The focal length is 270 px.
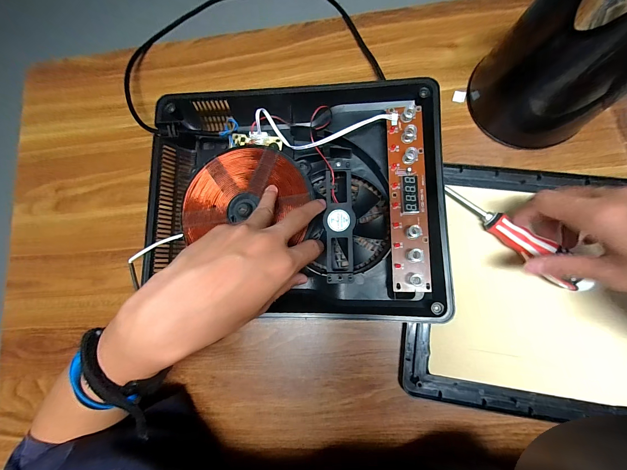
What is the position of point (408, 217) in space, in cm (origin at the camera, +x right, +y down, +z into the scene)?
(10.4, -1.9, 29.6)

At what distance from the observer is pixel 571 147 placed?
0.338 metres

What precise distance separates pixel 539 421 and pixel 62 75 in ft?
2.612

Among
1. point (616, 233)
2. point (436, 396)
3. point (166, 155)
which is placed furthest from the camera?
point (166, 155)

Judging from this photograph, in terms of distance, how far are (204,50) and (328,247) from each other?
35.5 cm

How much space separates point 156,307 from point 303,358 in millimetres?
212

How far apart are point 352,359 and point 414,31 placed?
17.75 inches

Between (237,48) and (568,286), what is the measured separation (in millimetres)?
523

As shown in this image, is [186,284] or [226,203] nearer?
[186,284]

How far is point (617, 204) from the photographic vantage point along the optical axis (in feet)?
0.678

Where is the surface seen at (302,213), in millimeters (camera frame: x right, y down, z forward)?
(-11, -21, 255)

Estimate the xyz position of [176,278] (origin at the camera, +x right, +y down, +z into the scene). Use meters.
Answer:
(-0.092, 0.029, 0.181)

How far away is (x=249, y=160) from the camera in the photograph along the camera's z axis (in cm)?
32.0

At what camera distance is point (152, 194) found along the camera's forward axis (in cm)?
32.4

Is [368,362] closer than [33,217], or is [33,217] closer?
[368,362]

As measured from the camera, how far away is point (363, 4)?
941 millimetres

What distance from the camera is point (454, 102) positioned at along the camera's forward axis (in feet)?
1.174

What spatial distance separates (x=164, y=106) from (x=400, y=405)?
1.523ft

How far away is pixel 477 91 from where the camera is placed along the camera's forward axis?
35.1 centimetres

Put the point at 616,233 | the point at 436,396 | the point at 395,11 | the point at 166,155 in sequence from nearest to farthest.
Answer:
the point at 616,233
the point at 436,396
the point at 166,155
the point at 395,11

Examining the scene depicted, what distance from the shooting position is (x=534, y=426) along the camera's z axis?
0.991 feet

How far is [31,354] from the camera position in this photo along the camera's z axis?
0.373 metres

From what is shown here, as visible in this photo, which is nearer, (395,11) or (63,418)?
(63,418)
